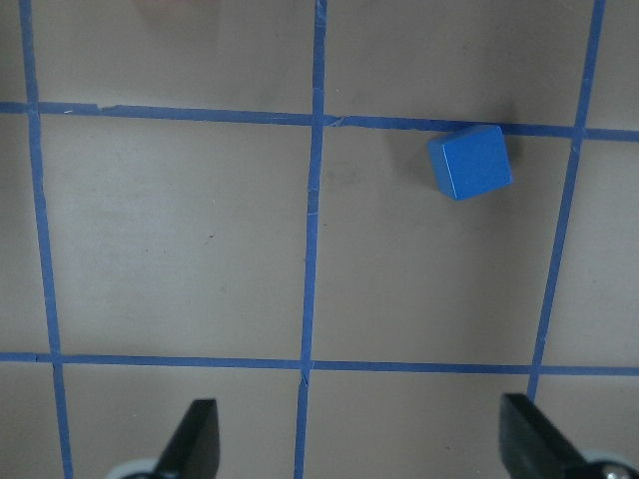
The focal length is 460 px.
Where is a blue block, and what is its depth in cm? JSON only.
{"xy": [469, 159], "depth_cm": 37.3}
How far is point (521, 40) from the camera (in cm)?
40.0
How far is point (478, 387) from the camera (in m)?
0.483
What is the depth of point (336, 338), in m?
0.463
